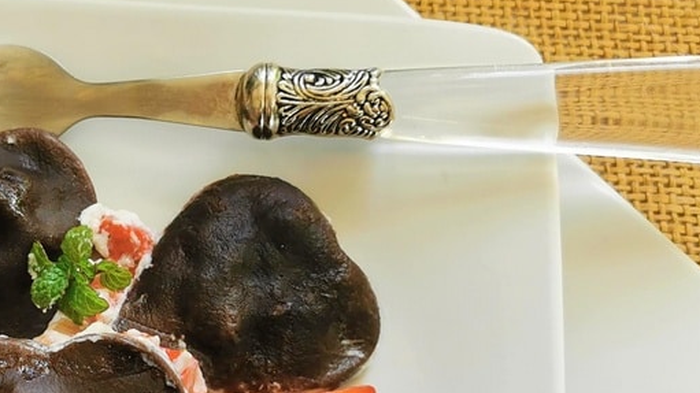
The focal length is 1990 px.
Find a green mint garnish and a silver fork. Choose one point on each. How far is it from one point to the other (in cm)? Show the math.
Green mint garnish: pixel (73, 277), depth ≈ 39.8 cm
Silver fork: pixel (308, 99), depth ≈ 40.5 cm
Offset in the image plane ≈ 6.0 cm
Depth offset = 40.5 − 39.8 = 0.7 cm
Straight-line distance = √(offset in the image plane² + depth offset²) = √(6.0² + 0.7²) = 6.0 cm
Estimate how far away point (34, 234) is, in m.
0.401
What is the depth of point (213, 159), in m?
0.417
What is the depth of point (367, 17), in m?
0.416
